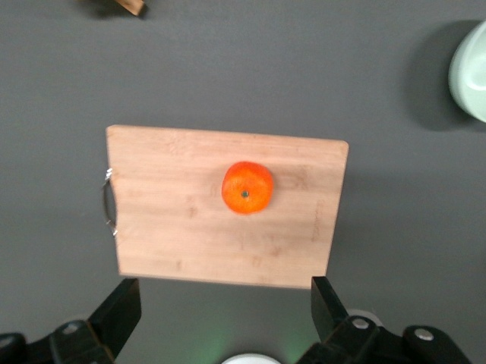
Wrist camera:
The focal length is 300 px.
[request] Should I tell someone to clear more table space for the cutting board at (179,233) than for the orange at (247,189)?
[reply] yes
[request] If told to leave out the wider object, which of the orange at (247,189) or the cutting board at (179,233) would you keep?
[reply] the orange
